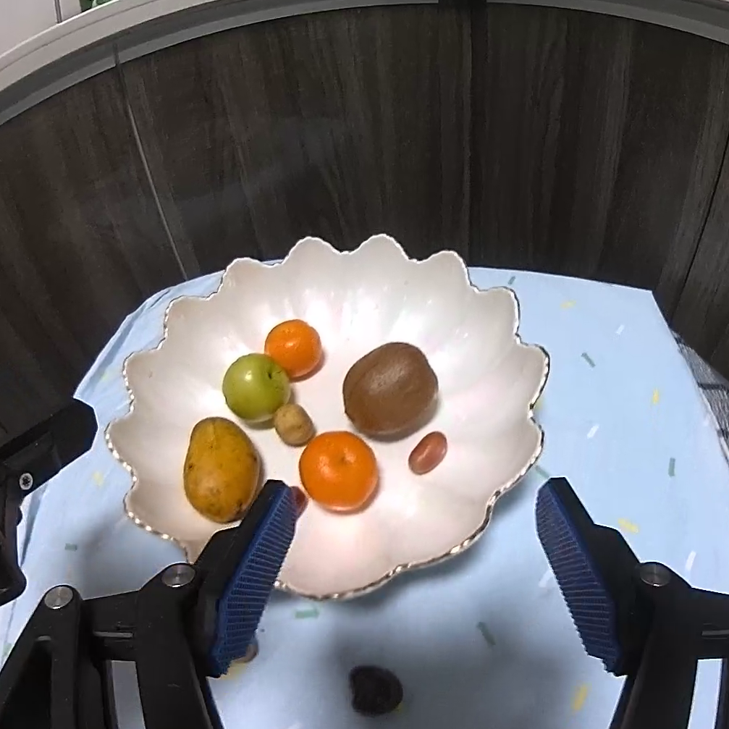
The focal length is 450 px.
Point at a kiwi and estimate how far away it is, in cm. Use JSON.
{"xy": [390, 386], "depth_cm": 27.3}
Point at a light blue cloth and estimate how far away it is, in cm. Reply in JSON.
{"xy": [502, 723], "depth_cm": 17.3}
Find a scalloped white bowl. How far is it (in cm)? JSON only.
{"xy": [370, 295], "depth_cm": 36.1}
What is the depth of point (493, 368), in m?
0.299
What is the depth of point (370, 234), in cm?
63.2
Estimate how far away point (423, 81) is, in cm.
50.8
